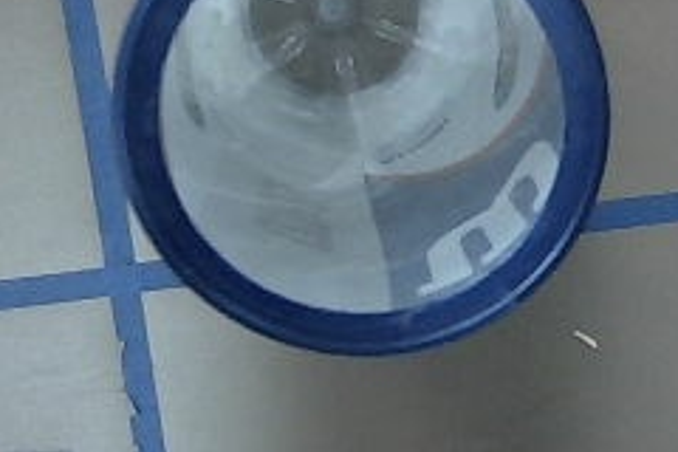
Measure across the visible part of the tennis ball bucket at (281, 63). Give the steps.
Physical span ≈ 10.2 cm
Edges: (117, 110), (605, 110)
Apparent span = 605 − 117 = 488 px
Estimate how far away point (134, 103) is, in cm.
27.0
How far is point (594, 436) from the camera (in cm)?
43.1
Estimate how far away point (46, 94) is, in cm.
39.4
